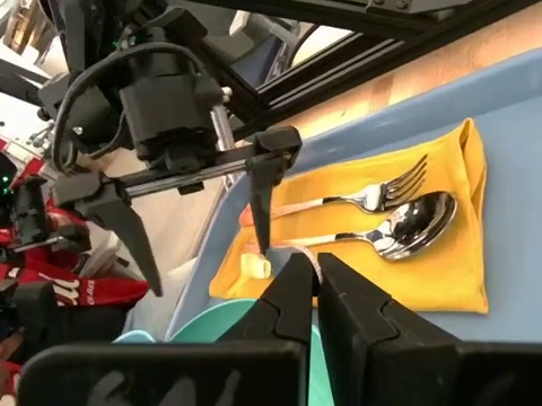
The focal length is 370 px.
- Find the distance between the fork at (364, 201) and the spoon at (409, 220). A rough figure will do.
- about 0.05 metres
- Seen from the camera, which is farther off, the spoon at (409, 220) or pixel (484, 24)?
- pixel (484, 24)
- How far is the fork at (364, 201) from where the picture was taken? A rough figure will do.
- about 0.26 metres
